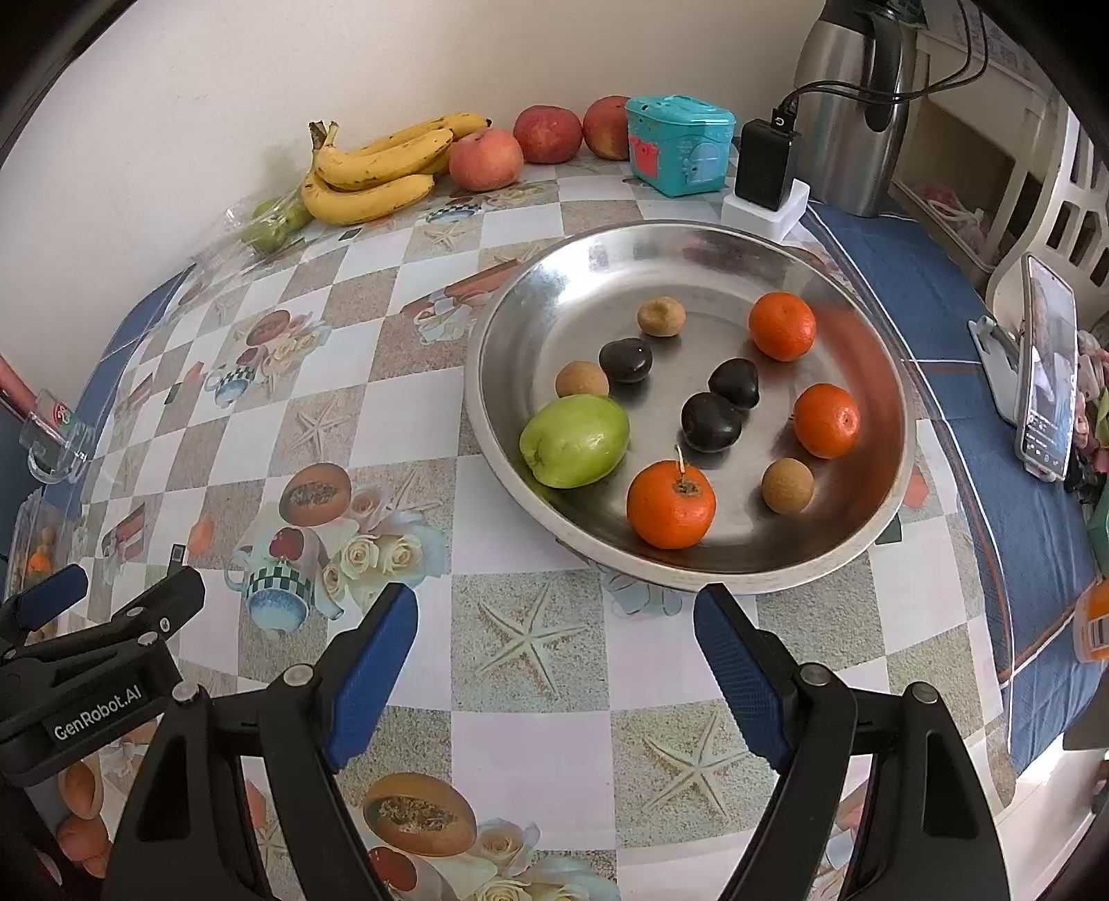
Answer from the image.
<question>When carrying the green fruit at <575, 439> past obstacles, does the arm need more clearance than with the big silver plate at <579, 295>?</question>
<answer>no</answer>
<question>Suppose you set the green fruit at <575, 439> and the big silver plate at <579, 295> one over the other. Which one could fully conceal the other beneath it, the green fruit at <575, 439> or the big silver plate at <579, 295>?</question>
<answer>the big silver plate</answer>
